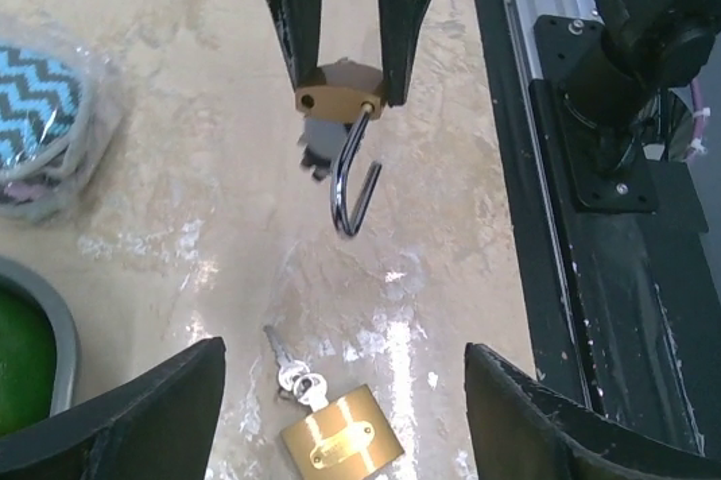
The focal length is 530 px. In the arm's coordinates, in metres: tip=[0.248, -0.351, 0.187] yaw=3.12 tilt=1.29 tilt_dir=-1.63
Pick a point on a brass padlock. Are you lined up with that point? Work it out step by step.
Brass padlock: pixel (344, 441)
Spot straight below the gripper: (317, 437)
Gap right in the picture ~ 0.015 m
Gap up in the picture ~ -0.002 m
Picture right, in the arm's axes = (cos(yaw), sin(yaw)) = (cos(3.12), sin(3.12)) = (-1.000, 0.022)
Picture up, in the arm's axes = (-sin(yaw), cos(yaw)) = (-0.022, -1.000)
Move = gap right * picture right + gap up * picture up = 0.015 * (-1.000, 0.022) + (-0.002) * (-0.022, -1.000) = (-0.015, 0.002) m
Target = tip + move = (0.248, -0.351) + (-0.015, 0.002) = (0.233, -0.349) m
Length of the move = sqrt((-0.015)**2 + 0.002**2) = 0.015 m
Lined up (within 0.02 m)? 0.015 < 0.02, so yes
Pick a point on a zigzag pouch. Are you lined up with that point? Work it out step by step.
Zigzag pouch: pixel (11, 108)
Spot straight below the gripper: (317, 437)
Gap right in the picture ~ -0.177 m
Gap up in the picture ~ 0.163 m
Picture right, in the arm's axes = (cos(yaw), sin(yaw)) = (cos(3.12), sin(3.12)) = (-1.000, 0.022)
Picture up, in the arm's axes = (-sin(yaw), cos(yaw)) = (-0.022, -1.000)
Move = gap right * picture right + gap up * picture up = -0.177 * (-1.000, 0.022) + 0.163 * (-0.022, -1.000) = (0.173, -0.167) m
Target = tip + move = (0.248, -0.351) + (0.173, -0.167) = (0.421, -0.518) m
Length of the move = sqrt(0.173**2 + (-0.167)**2) = 0.240 m
Lined up (within 0.02 m)? 0.240 >= 0.02, so no
